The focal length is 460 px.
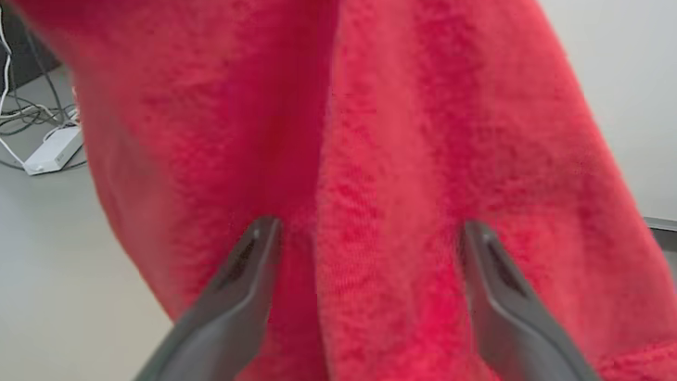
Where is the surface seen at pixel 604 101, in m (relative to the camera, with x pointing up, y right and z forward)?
(0.126, 0.374, 0.616)

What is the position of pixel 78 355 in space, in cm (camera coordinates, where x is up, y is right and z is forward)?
(-26.0, -40.8, 72.3)

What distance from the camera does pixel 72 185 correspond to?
3.723 feet

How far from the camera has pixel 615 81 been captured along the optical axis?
23.44 inches

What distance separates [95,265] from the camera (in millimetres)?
890

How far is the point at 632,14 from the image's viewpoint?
54.3 cm

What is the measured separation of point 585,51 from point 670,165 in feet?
0.727

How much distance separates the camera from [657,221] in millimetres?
687

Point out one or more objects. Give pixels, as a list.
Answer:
- hanging cloth (377, 110)

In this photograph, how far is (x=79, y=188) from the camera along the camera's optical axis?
1.122 metres

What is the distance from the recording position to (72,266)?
0.898 meters

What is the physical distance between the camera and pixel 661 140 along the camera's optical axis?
61.6 centimetres
